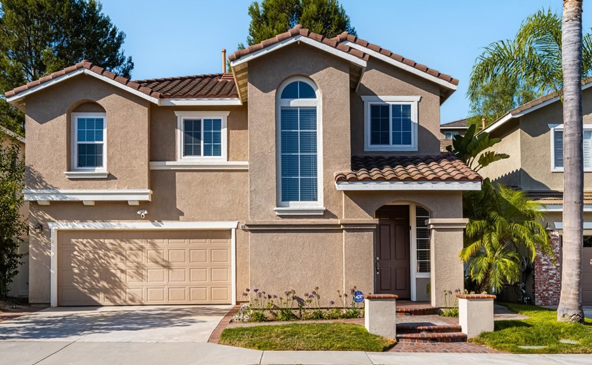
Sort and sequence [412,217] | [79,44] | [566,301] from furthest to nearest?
[79,44] → [412,217] → [566,301]

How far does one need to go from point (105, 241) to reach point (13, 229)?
8.87ft

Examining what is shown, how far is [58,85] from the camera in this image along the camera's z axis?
16.2 m

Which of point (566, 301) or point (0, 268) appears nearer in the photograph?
point (566, 301)

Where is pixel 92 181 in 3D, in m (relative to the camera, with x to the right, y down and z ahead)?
(-5.45, -0.03, 16.19)

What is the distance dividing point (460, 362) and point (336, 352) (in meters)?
2.16

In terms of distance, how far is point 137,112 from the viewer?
16.3 metres

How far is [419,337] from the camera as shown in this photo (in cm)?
1219

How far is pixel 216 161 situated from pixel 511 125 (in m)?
9.40

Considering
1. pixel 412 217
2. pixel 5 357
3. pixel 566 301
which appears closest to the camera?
pixel 5 357

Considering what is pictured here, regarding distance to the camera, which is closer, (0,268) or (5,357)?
(5,357)

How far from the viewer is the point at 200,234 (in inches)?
659

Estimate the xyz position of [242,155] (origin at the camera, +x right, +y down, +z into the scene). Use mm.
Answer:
(-1465, -745, 16738)

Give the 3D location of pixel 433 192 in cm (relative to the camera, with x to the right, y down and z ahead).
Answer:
(331, 25, 1465)

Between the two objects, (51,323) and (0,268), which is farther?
(0,268)

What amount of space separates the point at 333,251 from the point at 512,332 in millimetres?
4334

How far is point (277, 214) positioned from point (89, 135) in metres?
5.87

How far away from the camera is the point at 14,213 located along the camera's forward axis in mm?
16797

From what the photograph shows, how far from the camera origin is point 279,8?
1275 inches

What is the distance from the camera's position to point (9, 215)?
16.7m

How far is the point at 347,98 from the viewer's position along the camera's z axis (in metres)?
14.7

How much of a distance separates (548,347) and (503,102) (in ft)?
93.6

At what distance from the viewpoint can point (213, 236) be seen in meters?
16.8
